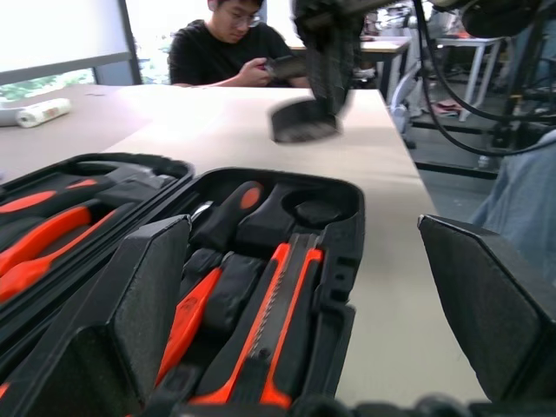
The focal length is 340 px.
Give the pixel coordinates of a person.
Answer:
(231, 43)

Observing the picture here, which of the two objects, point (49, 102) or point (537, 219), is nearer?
point (49, 102)

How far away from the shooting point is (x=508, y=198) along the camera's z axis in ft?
2.84

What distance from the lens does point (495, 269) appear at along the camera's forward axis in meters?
0.07

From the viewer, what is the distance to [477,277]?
0.243 ft

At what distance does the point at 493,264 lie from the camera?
0.228 feet

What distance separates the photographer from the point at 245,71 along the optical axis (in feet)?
3.15

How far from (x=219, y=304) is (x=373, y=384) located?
8.0 centimetres

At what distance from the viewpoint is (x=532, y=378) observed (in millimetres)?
60

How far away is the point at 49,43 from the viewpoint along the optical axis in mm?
896

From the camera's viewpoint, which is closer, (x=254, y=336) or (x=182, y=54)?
(x=254, y=336)

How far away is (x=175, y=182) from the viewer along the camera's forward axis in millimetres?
277

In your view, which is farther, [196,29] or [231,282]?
[196,29]

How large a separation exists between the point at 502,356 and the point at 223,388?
10.4cm

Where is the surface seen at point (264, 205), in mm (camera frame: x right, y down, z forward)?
(-9, -3, 253)

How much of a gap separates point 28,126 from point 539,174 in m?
1.04

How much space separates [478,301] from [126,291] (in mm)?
72

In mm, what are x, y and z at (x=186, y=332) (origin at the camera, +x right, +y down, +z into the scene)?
(-42, 56, 158)
